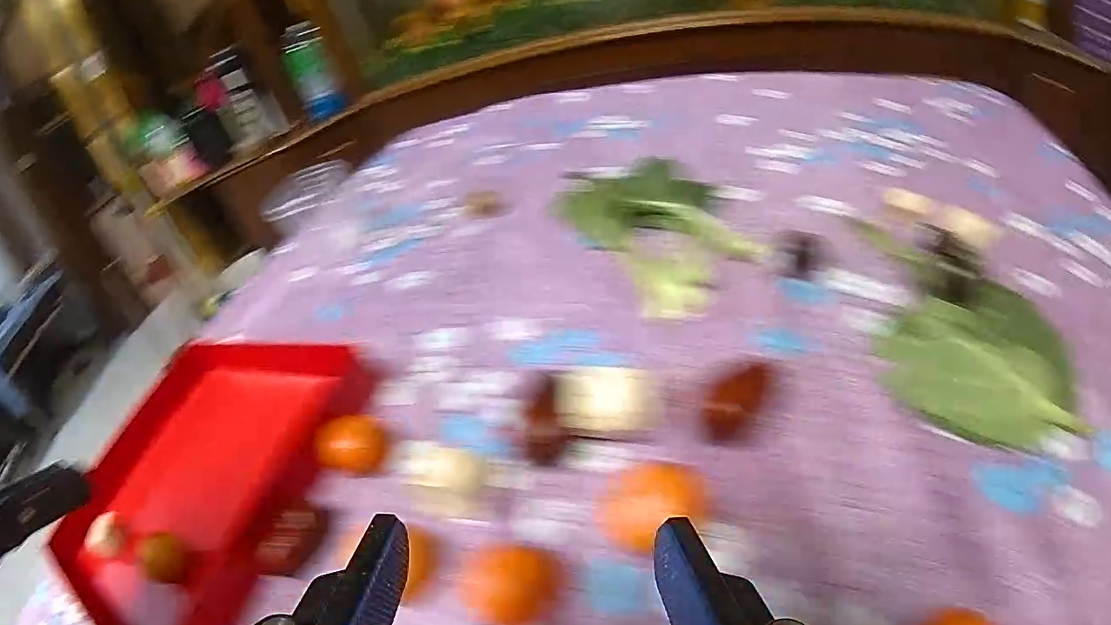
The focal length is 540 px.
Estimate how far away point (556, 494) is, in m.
0.227
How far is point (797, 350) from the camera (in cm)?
23.6
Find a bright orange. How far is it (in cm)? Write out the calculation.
Location: (350, 444)
Endpoints: (351, 415), (351, 472)
Size in pixels = 472 - 415 = 57 px
Physical size ≈ 2.9 cm
Depth = focal length · physical size / size in pixels = 540 · 2.9 / 57 = 27.5 cm
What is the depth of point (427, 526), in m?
0.236
